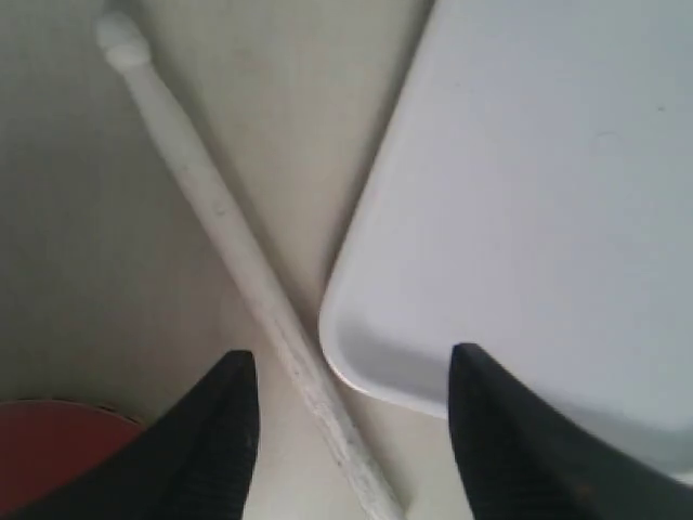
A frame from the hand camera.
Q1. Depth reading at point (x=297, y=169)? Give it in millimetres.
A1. 192

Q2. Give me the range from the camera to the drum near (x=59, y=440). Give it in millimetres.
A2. 160

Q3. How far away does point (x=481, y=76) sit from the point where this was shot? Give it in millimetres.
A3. 195

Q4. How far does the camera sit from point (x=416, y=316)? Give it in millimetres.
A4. 210

